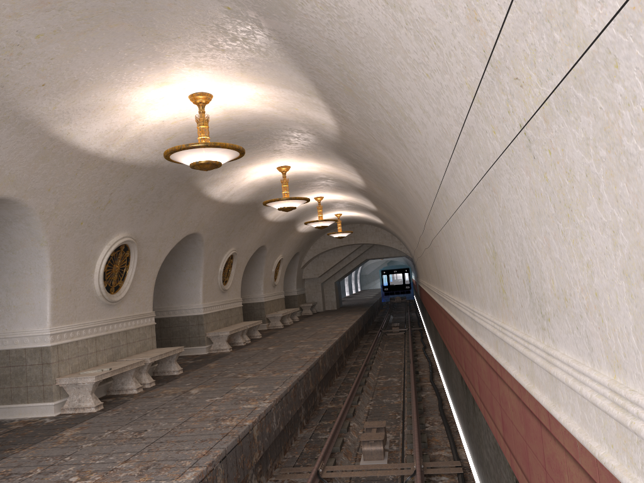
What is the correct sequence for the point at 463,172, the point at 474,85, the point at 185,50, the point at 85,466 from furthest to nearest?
1. the point at 185,50
2. the point at 85,466
3. the point at 463,172
4. the point at 474,85

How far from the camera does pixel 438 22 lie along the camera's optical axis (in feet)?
6.84

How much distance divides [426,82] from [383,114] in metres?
1.91

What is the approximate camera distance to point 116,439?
6.22 metres

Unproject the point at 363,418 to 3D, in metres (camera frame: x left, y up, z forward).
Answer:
(-0.79, -3.39, 10.67)

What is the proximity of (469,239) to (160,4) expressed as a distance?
3183mm

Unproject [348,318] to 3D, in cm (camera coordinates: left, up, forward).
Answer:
(-102, -295, 2134)

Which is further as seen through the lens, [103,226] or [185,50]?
[103,226]

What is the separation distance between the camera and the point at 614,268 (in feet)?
4.36

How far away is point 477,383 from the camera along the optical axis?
4.94 metres

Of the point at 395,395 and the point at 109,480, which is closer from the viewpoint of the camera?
the point at 109,480

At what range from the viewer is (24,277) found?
791 cm

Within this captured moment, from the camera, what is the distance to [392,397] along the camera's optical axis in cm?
1229

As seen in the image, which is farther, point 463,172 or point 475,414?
point 475,414

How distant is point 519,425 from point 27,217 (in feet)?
21.6

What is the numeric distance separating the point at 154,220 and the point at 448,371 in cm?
632

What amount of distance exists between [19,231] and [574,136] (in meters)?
7.68

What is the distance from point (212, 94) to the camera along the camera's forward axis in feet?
23.0

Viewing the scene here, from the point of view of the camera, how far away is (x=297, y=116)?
7612 mm

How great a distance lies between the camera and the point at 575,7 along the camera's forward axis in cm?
110

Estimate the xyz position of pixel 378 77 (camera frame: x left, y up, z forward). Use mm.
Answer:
(-388, 1120, 3798)

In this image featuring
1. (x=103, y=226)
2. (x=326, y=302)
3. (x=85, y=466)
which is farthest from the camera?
(x=326, y=302)

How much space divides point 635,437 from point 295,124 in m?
7.25
